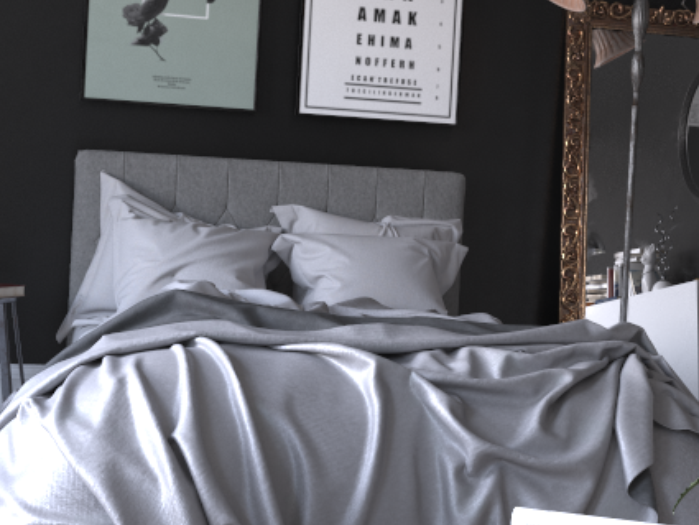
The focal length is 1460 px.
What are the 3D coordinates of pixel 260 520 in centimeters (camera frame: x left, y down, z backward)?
(23, 68, -391)

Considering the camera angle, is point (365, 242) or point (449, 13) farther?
point (449, 13)

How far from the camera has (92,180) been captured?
652 cm

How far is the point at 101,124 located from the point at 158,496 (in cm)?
312

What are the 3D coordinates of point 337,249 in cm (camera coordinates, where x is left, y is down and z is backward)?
(5, -6, -626)

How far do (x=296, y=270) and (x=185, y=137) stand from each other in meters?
0.91

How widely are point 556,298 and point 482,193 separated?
0.65 metres

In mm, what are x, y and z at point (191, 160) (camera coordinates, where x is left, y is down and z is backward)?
(705, -459, -6623)

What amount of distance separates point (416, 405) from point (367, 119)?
9.32ft

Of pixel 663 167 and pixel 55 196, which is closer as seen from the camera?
pixel 55 196

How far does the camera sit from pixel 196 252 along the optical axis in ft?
20.0

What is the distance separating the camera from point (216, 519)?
3834 millimetres

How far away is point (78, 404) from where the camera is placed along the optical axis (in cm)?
414

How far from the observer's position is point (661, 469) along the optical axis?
4264 mm

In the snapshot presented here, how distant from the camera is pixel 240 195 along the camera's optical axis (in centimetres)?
665

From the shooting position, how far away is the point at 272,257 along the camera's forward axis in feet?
21.1

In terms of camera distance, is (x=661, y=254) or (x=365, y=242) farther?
(x=661, y=254)

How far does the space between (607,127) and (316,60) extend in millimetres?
1479

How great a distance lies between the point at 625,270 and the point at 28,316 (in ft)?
8.82

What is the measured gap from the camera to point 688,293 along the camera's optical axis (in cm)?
717

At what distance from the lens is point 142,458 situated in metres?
3.96
